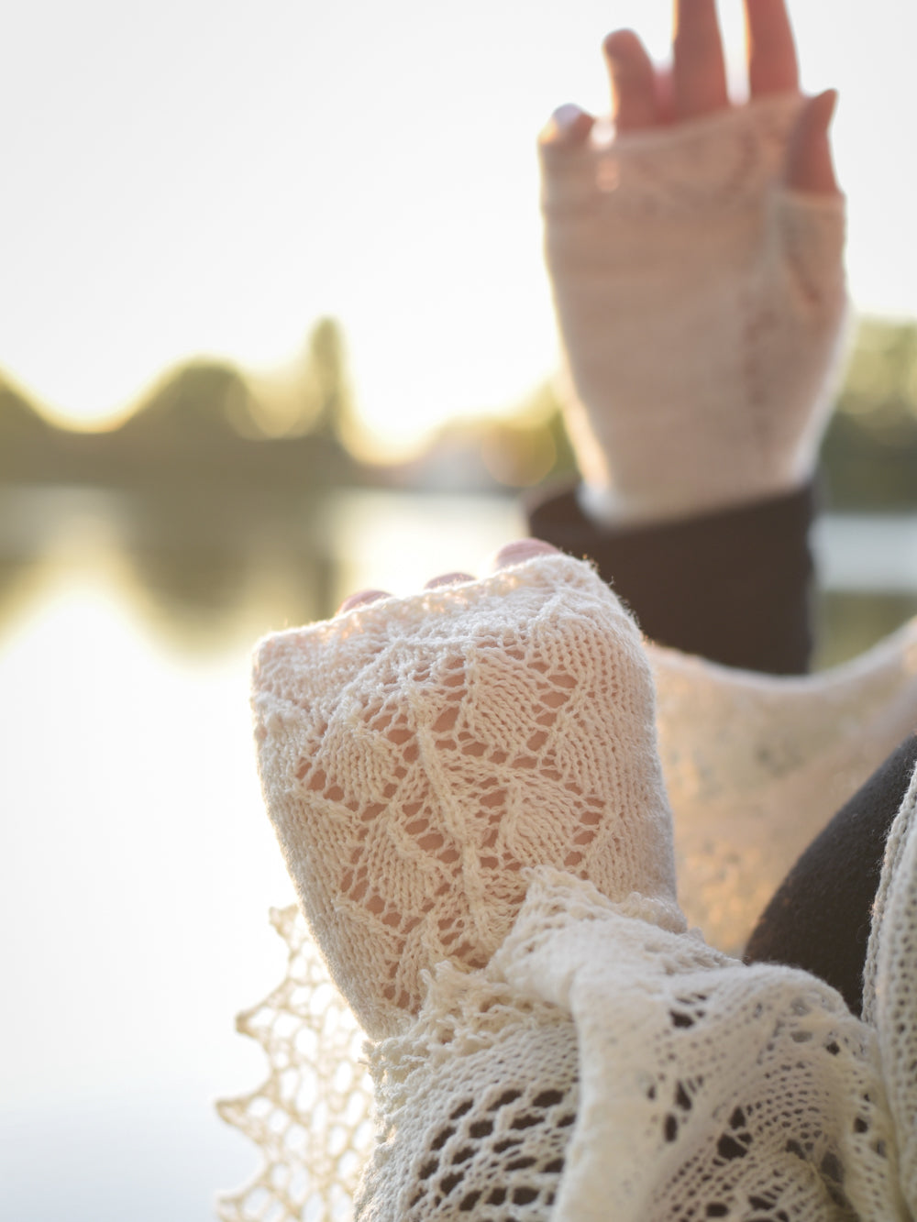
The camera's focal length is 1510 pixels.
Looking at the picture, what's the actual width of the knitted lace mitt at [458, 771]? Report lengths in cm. 9.5
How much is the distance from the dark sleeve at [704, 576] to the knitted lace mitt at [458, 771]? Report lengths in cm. 21.0
